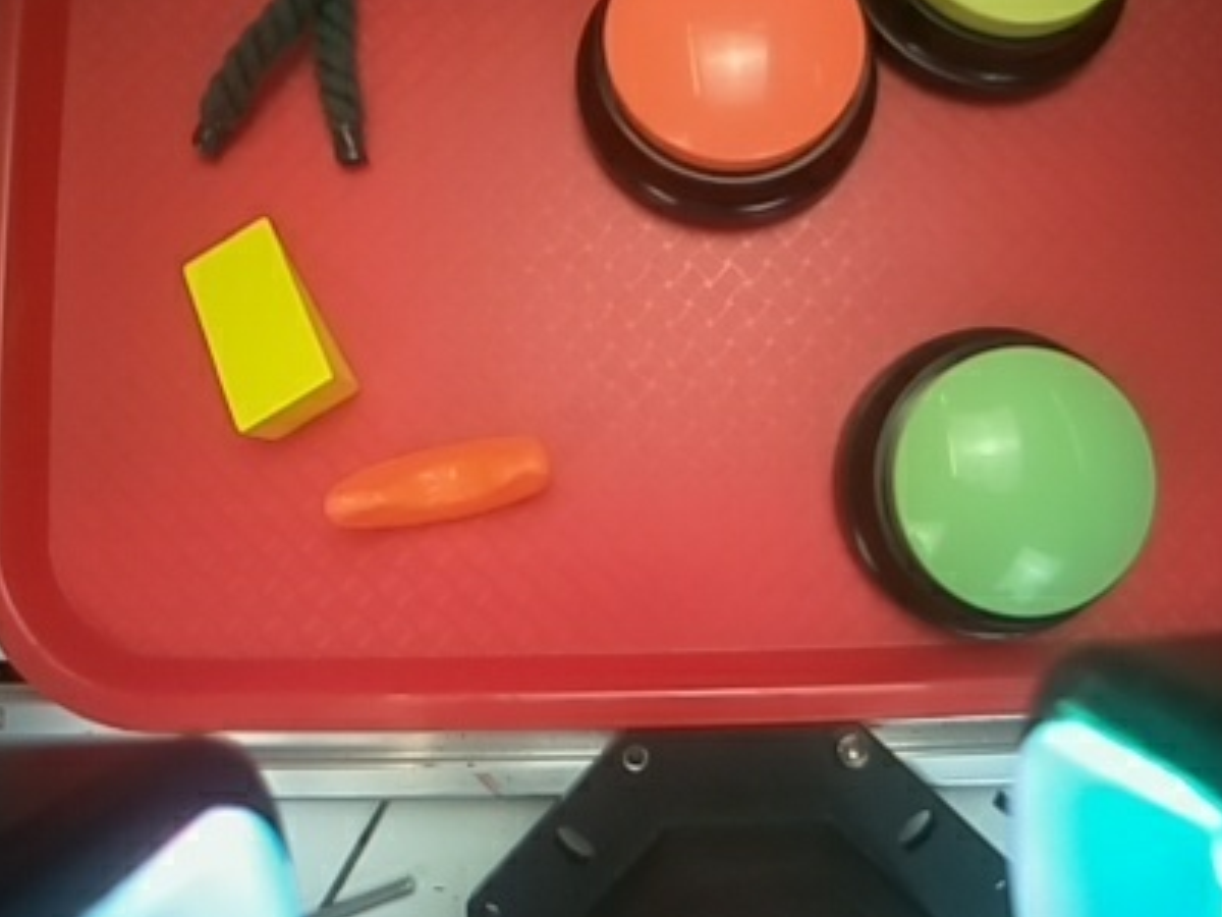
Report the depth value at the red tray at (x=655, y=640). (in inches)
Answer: about 11.3 in
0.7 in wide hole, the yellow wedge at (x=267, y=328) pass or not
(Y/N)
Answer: N
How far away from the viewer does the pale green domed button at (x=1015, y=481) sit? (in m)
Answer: about 0.253 m
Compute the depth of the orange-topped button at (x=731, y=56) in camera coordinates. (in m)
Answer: about 0.265 m
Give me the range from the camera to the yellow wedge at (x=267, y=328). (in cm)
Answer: about 27.8 cm
